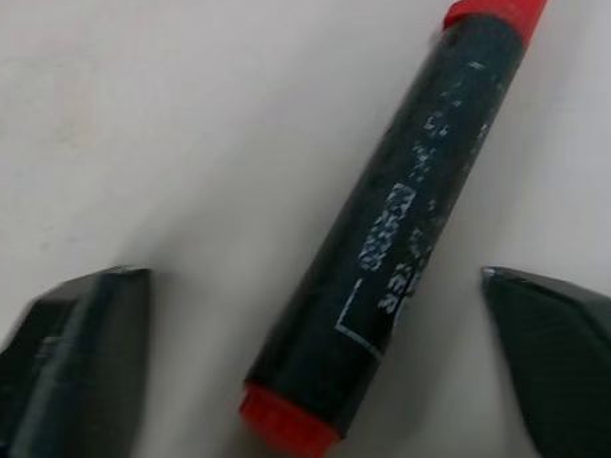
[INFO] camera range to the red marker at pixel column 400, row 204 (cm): 8.9
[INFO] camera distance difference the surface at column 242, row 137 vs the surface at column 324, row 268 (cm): 2.8
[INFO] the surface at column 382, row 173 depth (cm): 9.3
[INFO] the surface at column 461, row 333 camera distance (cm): 9.7
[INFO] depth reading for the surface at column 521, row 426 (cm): 8.9
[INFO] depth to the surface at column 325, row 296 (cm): 8.1
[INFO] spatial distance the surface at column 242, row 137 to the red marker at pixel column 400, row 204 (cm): 4.1
